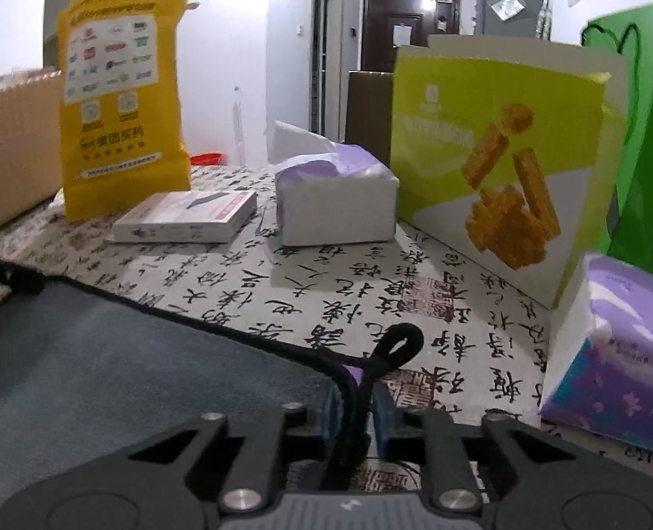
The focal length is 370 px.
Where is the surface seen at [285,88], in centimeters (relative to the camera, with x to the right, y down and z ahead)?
(-35.7, -146.0, 276.7)

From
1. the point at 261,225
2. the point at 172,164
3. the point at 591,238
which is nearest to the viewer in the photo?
the point at 591,238

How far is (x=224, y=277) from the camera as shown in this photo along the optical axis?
0.900ft

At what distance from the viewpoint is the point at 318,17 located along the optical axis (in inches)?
116.44

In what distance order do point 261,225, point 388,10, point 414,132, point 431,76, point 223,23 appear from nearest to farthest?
point 431,76
point 414,132
point 261,225
point 223,23
point 388,10

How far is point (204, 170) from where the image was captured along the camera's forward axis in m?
0.584

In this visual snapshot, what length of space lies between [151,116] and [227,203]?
0.167 metres

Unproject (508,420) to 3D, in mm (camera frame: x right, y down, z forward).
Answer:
(45, 38, 76)

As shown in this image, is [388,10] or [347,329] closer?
[347,329]

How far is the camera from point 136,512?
4.4 cm

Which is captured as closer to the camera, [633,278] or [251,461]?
[251,461]

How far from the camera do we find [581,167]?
0.612 ft

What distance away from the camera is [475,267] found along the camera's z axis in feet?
0.937

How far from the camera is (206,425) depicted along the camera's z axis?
0.078 metres

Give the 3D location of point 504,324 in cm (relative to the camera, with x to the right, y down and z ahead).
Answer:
(11.7, 3.8, 22.0)

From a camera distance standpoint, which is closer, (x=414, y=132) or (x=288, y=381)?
(x=288, y=381)

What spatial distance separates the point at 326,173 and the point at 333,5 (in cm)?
411.5

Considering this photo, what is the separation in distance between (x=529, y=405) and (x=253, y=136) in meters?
2.843

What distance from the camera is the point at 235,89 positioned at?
2558 millimetres

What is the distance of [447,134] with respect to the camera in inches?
10.97

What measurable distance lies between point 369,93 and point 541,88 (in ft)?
2.843

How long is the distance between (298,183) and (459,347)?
175 mm

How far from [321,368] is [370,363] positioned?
2.6 centimetres
